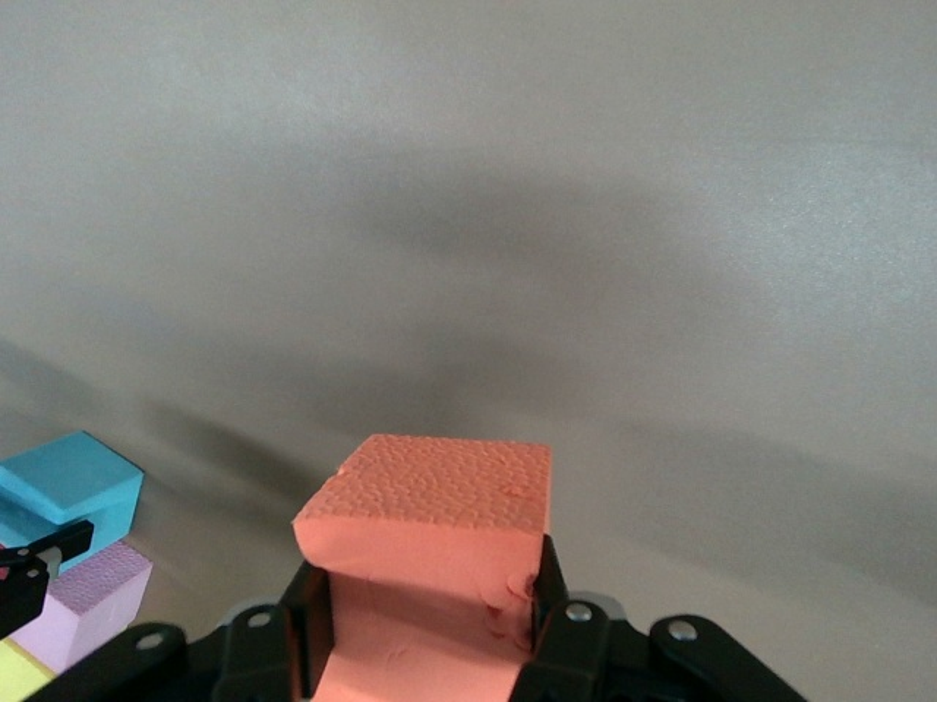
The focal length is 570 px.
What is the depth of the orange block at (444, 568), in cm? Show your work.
Actual size ≈ 5.1 cm
Edges: (325, 568), (538, 568)
Size in pixels = 538 - 325 = 213 px
Distance from the camera = focal length * actual size / size in pixels = 570 * 5.1 / 213 = 13.6 cm
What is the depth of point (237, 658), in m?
0.099
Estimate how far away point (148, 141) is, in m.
0.341
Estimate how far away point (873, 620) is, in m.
0.278
